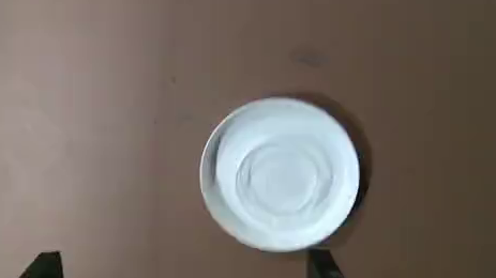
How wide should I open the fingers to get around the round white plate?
0.186 m
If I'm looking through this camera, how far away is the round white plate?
0.500 m
